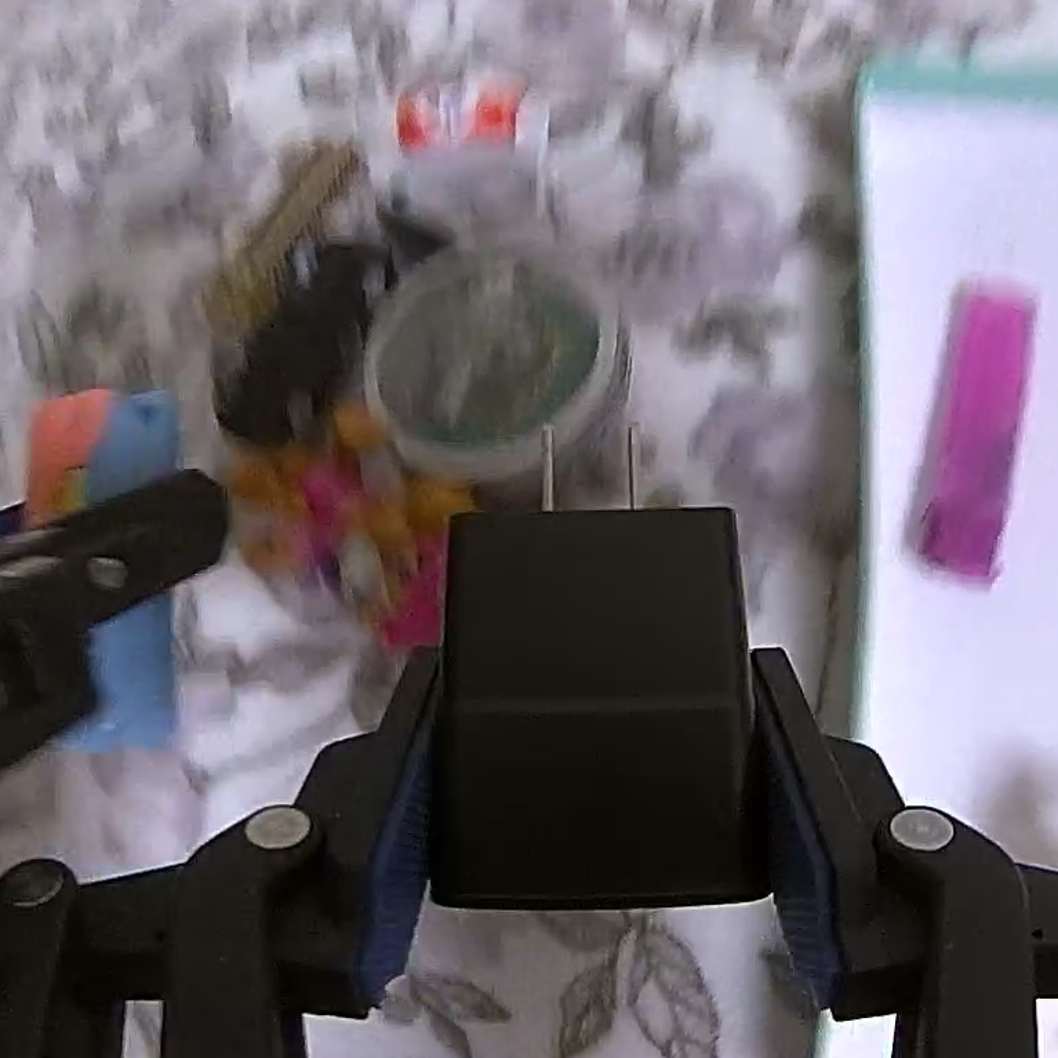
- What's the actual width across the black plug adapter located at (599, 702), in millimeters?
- Width-wise, the black plug adapter located at (599, 702) comes in at 37 mm.
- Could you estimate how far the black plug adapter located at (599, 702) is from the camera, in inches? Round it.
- The range from the camera to the black plug adapter located at (599, 702) is 4 in.
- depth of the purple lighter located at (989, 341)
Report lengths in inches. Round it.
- The range from the camera to the purple lighter located at (989, 341) is 8 in.
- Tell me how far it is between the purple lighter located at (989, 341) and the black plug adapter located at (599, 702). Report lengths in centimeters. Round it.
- The estimated distance from the black plug adapter located at (599, 702) to the purple lighter located at (989, 341) is 16 cm.
